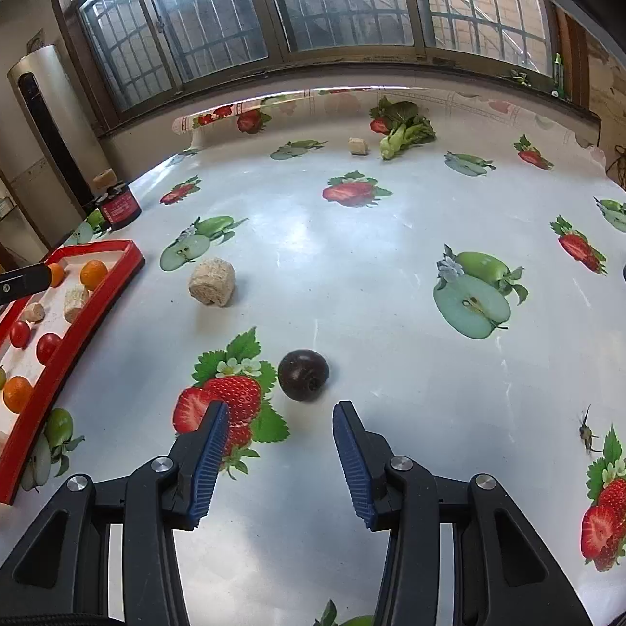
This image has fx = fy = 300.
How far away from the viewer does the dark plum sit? 15.0 cm
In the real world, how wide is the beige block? 3.3 cm
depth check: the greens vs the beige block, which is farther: The greens
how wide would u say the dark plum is 2.7 cm
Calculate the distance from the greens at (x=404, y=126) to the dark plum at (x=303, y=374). 41.6 cm
